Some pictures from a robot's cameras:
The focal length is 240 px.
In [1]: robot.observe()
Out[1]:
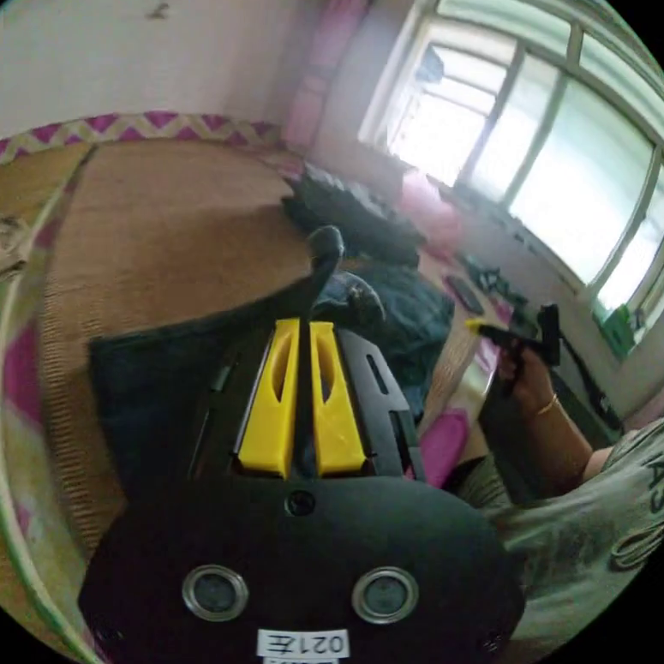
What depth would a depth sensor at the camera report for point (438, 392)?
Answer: 426 mm
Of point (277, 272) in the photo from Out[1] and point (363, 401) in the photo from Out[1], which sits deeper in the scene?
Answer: Point (277, 272) in the photo from Out[1]
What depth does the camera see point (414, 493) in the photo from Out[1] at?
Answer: 52 mm
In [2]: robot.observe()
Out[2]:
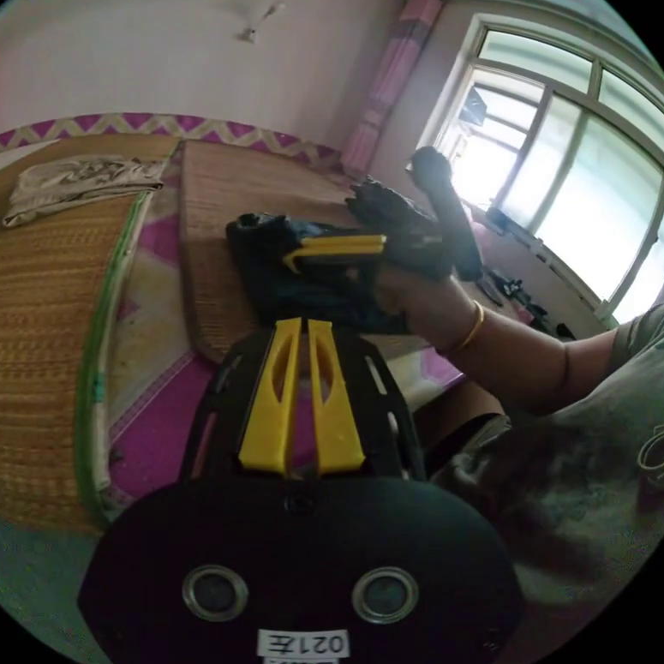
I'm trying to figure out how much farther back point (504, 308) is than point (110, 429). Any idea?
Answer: 742 mm
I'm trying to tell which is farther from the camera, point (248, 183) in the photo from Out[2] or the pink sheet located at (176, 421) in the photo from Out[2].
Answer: Point (248, 183) in the photo from Out[2]
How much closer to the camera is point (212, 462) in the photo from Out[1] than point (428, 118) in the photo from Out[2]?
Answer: 1204 mm
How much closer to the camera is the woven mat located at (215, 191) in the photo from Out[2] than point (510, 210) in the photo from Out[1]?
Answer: 520 mm
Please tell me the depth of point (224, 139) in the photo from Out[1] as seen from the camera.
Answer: 1266 mm
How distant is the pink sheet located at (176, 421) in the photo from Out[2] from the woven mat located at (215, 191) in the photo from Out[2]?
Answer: 659 mm
